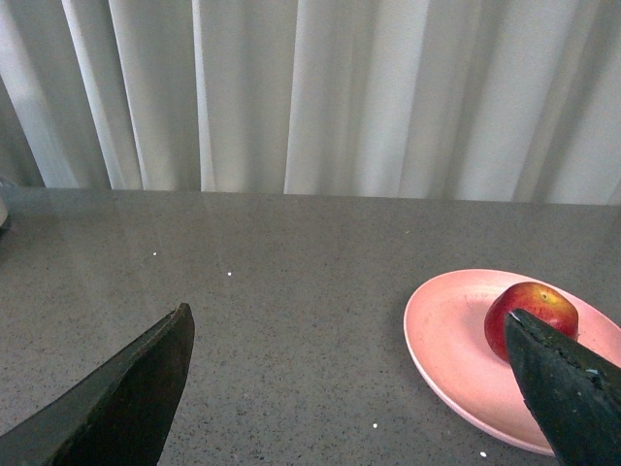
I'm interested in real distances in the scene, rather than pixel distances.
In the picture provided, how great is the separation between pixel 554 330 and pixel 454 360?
1.077 feet

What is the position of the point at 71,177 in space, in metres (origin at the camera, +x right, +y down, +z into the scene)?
(-0.450, -0.116, 0.724)

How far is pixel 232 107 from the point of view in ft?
2.07

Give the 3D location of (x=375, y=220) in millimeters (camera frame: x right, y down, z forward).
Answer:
(107, -29, 638)

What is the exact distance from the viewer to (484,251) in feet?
1.84

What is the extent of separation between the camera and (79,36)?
1.861 feet

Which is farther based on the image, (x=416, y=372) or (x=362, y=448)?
(x=416, y=372)

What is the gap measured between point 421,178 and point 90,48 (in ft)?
1.89

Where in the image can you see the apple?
[530,309]

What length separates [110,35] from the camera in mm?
584

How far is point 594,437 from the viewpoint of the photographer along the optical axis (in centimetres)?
7.2

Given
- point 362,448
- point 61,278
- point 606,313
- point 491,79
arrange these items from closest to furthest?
point 362,448 < point 606,313 < point 61,278 < point 491,79

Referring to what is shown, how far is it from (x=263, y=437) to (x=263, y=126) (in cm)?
50.3

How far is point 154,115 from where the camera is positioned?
64.6 centimetres

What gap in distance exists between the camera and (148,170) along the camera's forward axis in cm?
70.4

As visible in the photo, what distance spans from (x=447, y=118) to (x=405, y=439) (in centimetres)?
50.7

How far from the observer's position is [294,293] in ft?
1.57

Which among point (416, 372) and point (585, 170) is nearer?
point (416, 372)
